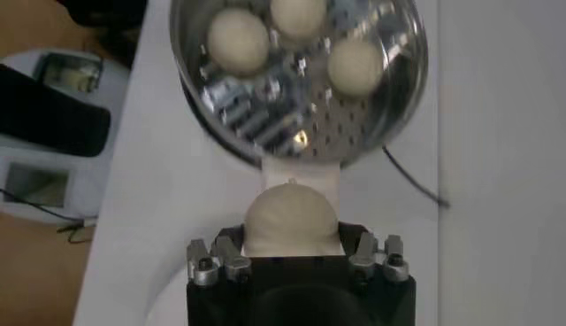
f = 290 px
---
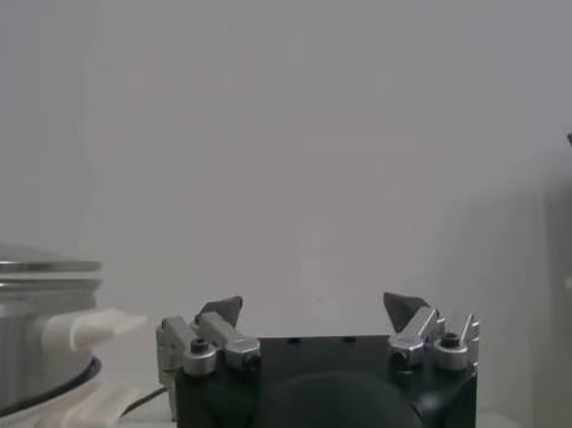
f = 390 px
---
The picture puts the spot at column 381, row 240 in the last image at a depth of 65cm.
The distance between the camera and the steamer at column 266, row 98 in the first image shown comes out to 38cm.
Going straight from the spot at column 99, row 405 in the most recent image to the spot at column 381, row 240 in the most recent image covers 49cm.
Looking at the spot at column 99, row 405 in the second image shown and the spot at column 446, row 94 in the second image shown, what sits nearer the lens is the spot at column 99, row 405 in the second image shown.
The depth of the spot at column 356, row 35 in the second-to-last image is 41cm.
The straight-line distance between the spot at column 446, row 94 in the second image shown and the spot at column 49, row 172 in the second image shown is 70cm.
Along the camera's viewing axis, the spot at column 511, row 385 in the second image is 61cm out.
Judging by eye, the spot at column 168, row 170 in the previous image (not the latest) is 48cm from the camera.
